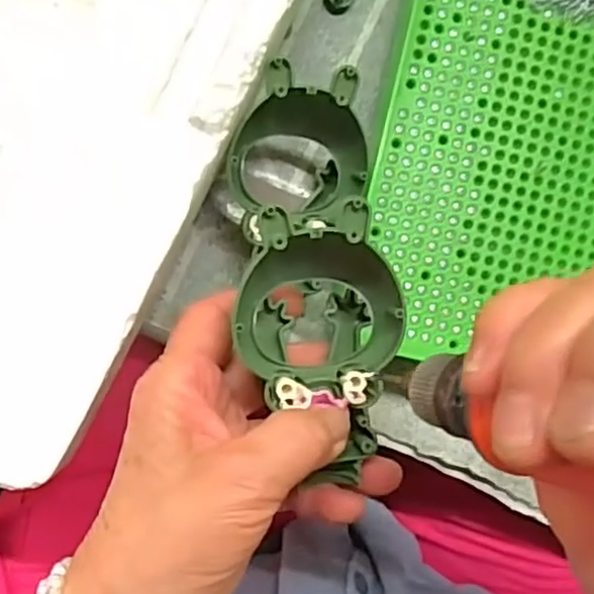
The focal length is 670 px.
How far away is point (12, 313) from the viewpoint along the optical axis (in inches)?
10.20

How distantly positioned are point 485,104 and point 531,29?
0.041 m

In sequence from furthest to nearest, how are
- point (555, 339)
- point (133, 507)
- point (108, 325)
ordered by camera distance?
point (108, 325) > point (133, 507) > point (555, 339)

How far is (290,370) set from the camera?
0.254 meters

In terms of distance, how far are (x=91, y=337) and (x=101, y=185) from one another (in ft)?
0.206

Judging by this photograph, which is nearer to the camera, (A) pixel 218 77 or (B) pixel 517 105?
(A) pixel 218 77

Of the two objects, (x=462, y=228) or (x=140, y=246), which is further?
(x=462, y=228)

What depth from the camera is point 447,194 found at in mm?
330

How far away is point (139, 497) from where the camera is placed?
212 millimetres

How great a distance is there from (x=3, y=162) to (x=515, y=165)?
231mm

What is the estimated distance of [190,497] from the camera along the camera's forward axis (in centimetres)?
20.7

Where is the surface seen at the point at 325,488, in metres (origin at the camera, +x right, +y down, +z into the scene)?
(0.011, 0.074, 0.254)

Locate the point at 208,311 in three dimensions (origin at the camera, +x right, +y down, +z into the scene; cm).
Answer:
(-3.4, 0.6, 25.6)

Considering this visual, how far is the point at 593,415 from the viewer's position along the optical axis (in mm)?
129

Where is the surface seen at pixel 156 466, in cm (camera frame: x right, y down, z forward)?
(-4.7, 5.6, 21.7)

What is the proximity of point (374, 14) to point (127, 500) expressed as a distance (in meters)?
0.253

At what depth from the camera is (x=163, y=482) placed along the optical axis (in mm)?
213

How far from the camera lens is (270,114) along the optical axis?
30.1 cm

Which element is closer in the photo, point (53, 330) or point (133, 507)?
point (133, 507)

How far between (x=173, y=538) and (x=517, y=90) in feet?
0.851

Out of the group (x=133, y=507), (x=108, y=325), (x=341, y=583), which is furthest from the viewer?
(x=341, y=583)

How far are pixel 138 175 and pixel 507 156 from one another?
17.5cm

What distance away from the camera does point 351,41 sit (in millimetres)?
337
